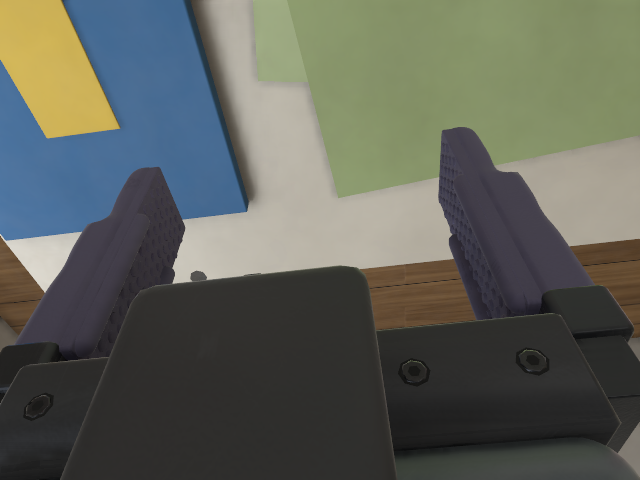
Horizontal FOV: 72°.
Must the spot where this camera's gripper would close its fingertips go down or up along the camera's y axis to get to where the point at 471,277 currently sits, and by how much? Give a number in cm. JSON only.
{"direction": "down", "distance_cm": 3.1}

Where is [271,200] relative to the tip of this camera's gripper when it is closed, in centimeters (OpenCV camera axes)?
(-4.7, -2.2, 32.0)

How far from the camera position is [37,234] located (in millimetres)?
476

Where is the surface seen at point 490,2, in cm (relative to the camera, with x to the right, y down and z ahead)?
(13.5, -18.8, 35.0)

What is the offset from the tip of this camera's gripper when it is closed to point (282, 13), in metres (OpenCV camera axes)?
(-0.024, -0.160, 0.195)

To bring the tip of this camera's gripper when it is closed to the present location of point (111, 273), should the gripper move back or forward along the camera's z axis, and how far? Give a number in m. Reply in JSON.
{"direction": "back", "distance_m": 0.045}

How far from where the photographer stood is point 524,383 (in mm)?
64

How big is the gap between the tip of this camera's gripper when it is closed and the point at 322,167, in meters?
0.299

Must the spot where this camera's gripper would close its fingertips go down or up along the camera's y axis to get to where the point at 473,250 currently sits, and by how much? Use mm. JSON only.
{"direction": "down", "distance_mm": 23}

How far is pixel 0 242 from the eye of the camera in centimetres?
149.0

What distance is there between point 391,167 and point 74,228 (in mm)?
341

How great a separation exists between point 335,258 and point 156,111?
257 mm

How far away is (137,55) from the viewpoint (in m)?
0.358

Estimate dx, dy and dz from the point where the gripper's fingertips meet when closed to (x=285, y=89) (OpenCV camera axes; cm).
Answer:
(-2.5, -11.5, 24.1)

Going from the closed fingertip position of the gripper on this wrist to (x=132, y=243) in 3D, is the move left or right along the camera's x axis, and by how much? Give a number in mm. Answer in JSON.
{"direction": "left", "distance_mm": 46}

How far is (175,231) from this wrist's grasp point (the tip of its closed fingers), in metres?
0.049

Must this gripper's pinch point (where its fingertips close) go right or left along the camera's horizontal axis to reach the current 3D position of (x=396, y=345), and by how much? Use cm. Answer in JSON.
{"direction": "right", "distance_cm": 1.8}

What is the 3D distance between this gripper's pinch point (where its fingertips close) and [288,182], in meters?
0.309

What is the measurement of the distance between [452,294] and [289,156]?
4.635ft

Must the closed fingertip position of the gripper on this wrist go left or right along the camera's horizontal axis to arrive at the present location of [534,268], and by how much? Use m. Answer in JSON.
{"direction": "right", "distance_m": 0.051}
